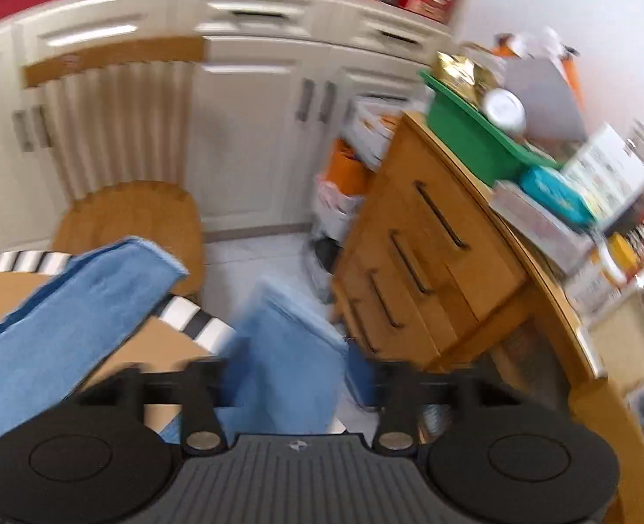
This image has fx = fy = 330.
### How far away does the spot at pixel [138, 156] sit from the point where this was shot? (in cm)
76 centimetres.

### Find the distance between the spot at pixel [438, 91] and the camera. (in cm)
50 centimetres.

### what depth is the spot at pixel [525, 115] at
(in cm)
39 centimetres.

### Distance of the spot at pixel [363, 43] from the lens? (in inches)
31 inches.

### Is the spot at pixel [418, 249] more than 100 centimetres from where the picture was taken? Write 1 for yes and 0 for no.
0

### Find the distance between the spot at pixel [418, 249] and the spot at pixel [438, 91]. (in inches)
13 inches.

